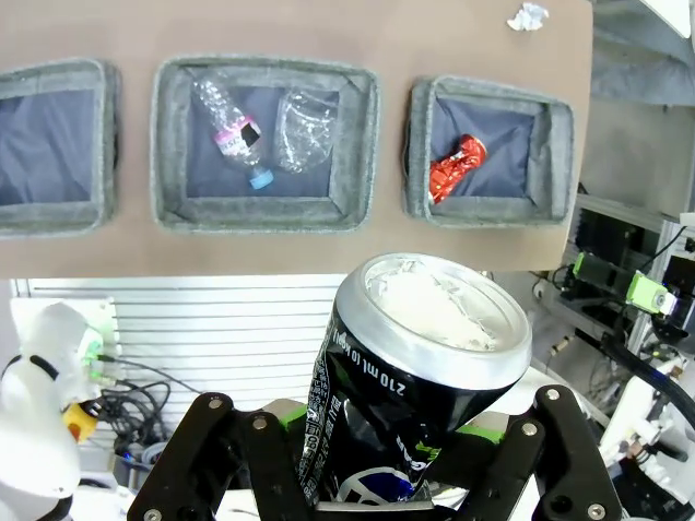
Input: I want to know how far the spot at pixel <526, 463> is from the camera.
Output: Its depth is about 8.2 centimetres.
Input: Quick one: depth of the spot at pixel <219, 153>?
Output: The depth is 51.7 centimetres.
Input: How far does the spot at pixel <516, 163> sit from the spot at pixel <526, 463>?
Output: About 66.7 centimetres.
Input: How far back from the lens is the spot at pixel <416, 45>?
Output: Maybe 54.6 centimetres.
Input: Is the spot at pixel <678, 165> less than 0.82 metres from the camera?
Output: no
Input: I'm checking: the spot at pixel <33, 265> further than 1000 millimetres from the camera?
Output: no
